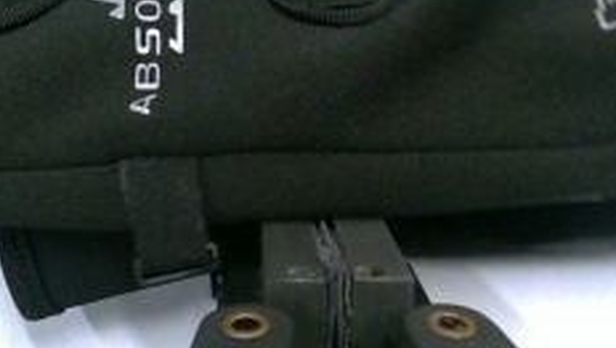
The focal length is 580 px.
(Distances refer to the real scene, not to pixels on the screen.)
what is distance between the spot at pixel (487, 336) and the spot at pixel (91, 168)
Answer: 6.0 cm
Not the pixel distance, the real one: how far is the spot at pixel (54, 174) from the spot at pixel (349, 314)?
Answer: 4.9 cm
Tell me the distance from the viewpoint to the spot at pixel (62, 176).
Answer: 8.5 cm
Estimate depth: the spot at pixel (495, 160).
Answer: 9.1 cm
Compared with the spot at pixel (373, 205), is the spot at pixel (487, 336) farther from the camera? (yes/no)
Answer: no
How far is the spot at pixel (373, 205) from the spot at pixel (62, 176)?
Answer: 4.8 cm
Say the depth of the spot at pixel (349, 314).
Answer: 7.7 cm
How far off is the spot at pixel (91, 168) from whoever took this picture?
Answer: 8.6 cm
